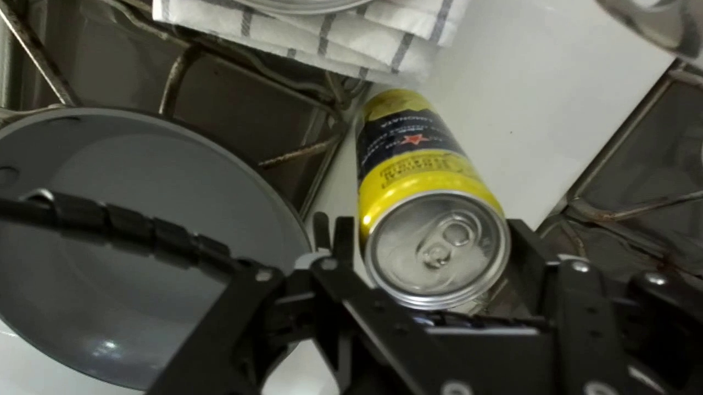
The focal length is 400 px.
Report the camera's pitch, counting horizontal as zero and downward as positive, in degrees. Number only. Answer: 64
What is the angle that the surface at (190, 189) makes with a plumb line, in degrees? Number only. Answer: 85
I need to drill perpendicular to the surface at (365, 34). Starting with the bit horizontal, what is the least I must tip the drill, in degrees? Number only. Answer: 82
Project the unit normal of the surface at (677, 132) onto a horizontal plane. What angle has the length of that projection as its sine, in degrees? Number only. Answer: 5
